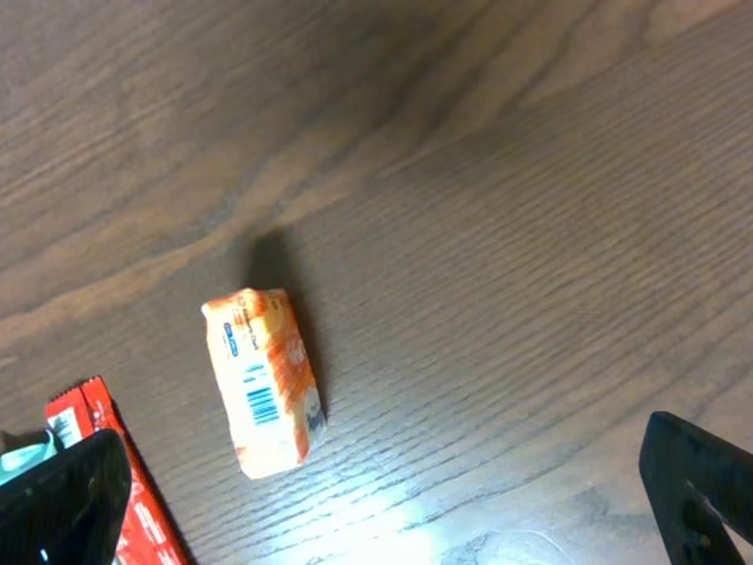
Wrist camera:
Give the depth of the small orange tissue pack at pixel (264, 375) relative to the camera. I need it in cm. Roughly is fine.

20 cm

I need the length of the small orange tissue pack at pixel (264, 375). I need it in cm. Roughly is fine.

7 cm

